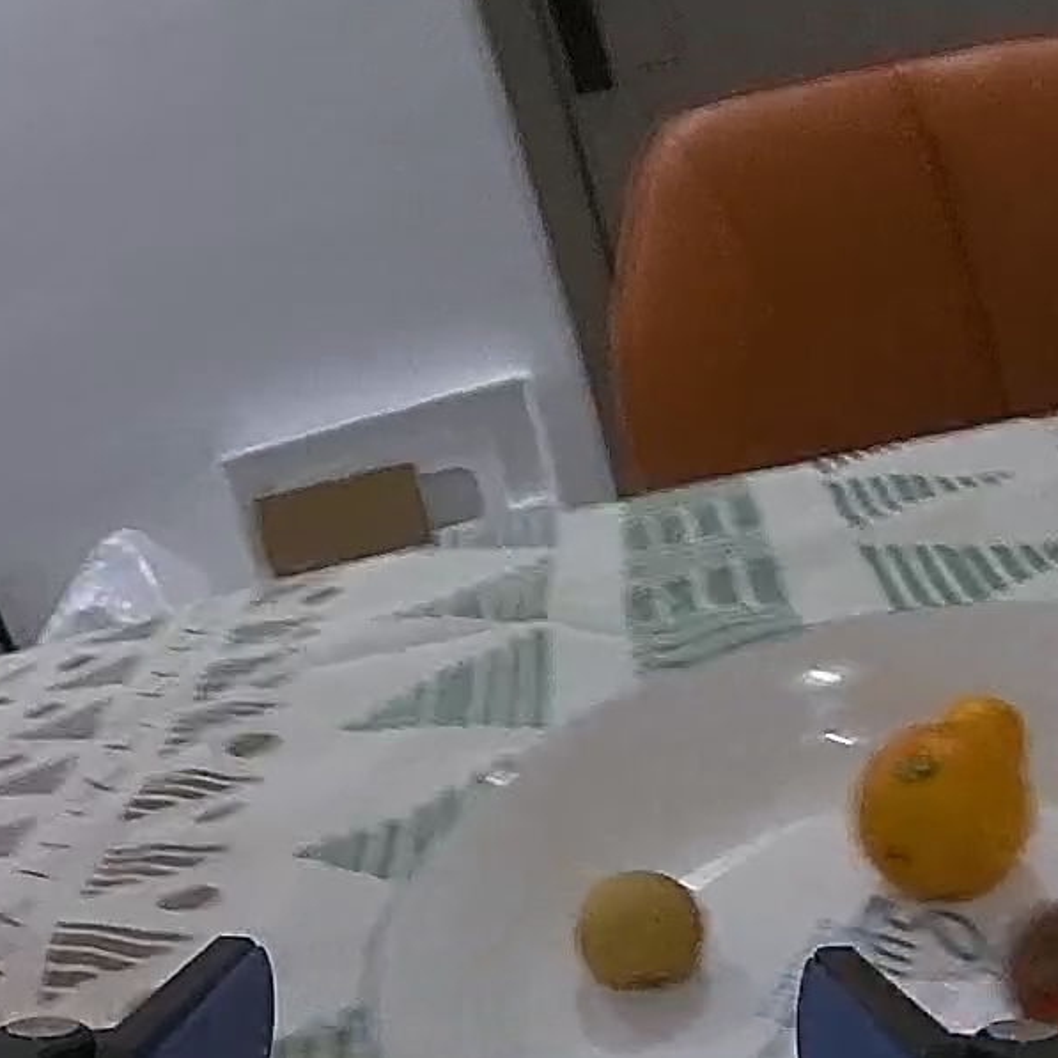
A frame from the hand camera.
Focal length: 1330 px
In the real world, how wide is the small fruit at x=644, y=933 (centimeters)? 3 cm.
